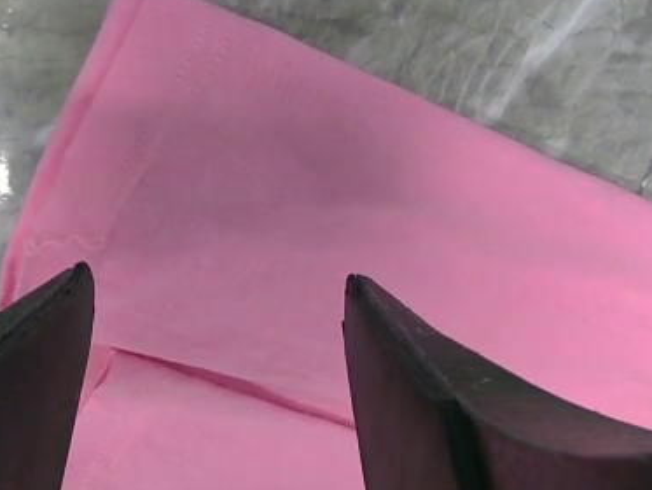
Where in the image do you see the pink cloth, and how far from the camera (in metres)?
<430, 245>, 0.224 meters

Quick one: depth of the point at <275, 76>?
about 0.185 meters

